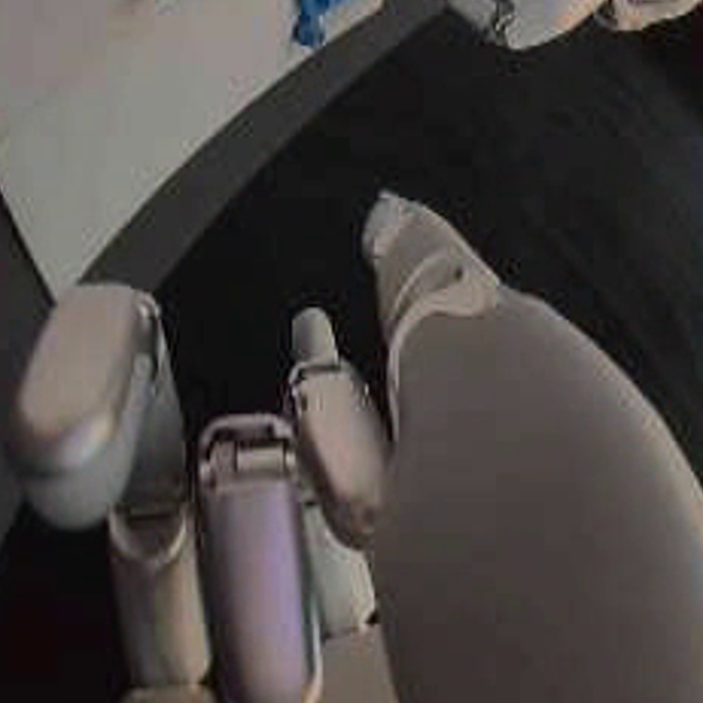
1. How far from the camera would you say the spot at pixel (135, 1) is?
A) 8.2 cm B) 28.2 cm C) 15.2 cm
C)
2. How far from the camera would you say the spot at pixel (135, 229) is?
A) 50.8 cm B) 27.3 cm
B)
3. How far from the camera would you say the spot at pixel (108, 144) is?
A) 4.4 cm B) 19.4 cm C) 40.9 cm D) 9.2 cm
B)
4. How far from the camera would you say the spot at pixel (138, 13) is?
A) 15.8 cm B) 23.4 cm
A)
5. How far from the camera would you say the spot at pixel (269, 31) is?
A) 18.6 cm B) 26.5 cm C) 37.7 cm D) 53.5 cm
B)
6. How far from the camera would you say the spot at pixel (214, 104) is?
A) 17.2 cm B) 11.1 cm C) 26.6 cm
C)
